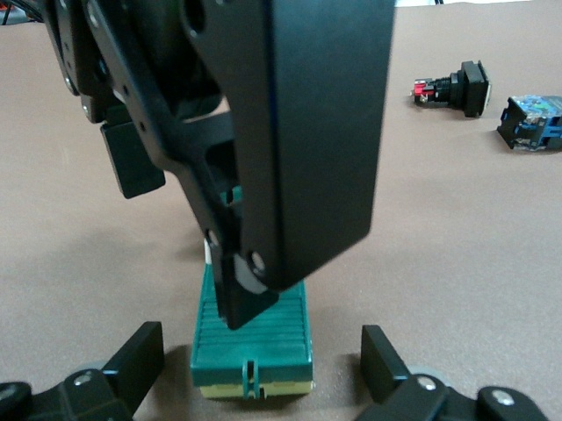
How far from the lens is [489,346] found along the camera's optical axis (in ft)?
0.490

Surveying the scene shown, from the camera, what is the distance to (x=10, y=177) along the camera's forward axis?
9.99 inches

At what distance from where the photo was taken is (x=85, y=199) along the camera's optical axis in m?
0.232

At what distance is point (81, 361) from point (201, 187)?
0.369 feet

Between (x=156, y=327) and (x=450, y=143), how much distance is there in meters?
0.253

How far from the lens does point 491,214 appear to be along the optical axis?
21.2cm

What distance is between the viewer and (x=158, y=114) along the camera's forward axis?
0.091 metres

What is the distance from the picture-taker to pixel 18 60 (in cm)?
45.2

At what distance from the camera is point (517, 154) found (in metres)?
0.260

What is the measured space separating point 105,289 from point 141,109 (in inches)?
4.84

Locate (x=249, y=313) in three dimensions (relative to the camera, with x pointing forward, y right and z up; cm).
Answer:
(11.5, -1.1, -3.4)

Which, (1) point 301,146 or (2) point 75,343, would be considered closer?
(1) point 301,146

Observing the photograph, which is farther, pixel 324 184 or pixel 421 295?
pixel 421 295

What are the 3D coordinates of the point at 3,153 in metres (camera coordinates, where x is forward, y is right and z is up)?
(0.278, -0.231, 0.050)

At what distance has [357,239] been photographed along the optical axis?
0.306ft

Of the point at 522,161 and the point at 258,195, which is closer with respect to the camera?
the point at 258,195

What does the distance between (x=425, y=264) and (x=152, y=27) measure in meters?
0.166

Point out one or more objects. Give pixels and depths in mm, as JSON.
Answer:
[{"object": "switch", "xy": [253, 337], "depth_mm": 124}]
